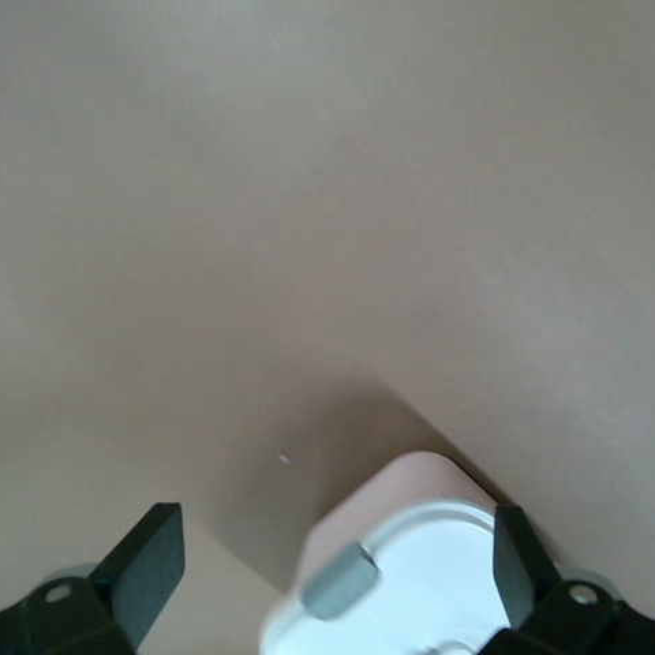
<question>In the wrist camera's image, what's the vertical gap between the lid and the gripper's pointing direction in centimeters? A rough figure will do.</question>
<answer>down by 15</answer>
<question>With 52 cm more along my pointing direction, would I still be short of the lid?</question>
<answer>no</answer>
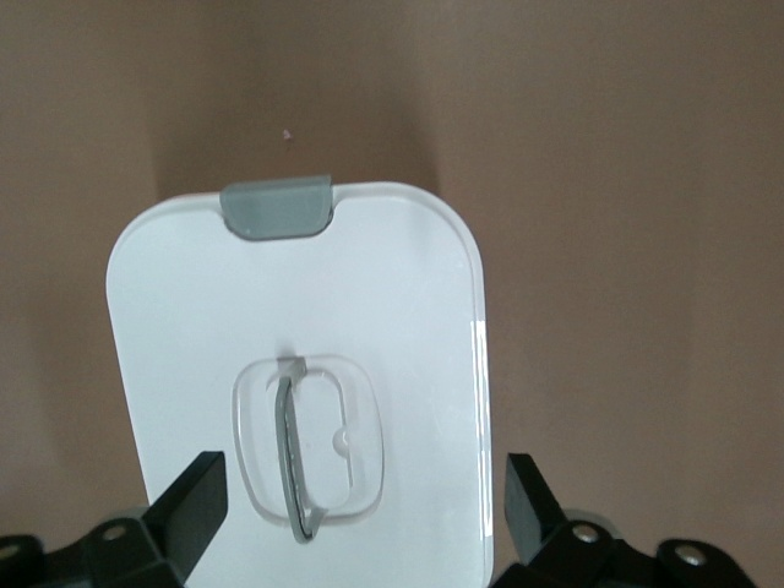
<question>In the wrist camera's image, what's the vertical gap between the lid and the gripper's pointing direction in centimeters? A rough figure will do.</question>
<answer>up by 2</answer>
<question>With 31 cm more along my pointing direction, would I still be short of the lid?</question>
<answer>no</answer>
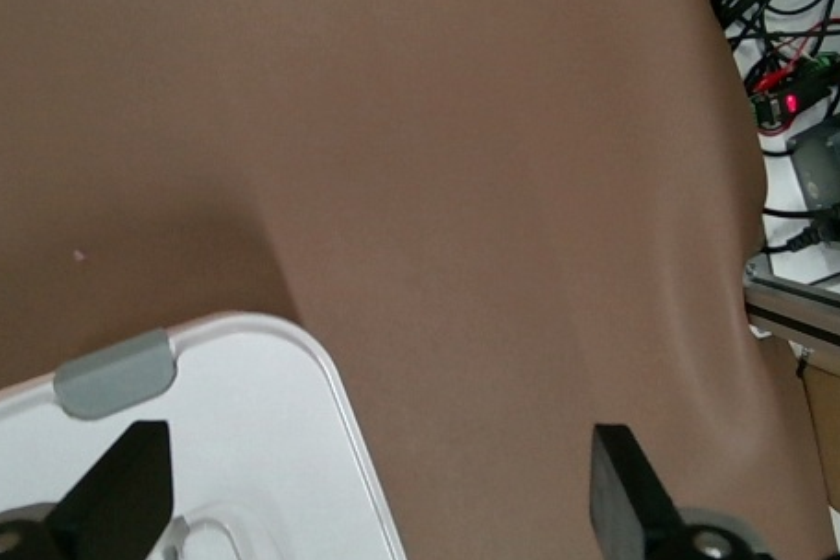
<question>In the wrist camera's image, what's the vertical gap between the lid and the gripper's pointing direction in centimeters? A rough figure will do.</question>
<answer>down by 17</answer>
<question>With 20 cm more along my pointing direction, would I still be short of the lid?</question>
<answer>yes</answer>
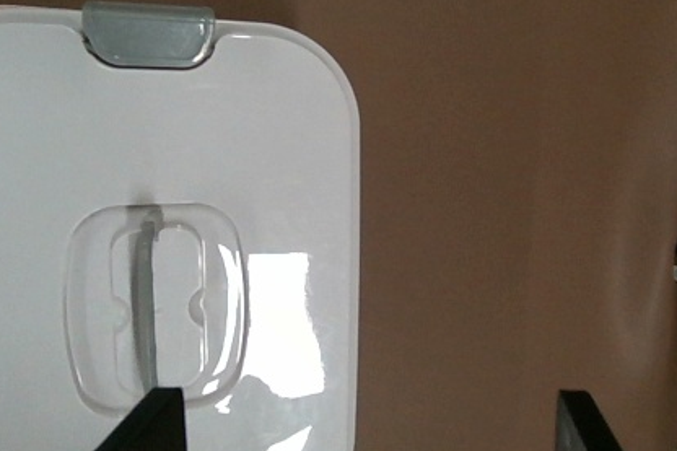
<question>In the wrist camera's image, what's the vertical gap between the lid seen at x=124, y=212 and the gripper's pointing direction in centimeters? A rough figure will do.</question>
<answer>up by 3</answer>
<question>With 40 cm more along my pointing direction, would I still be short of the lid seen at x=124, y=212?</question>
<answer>no</answer>
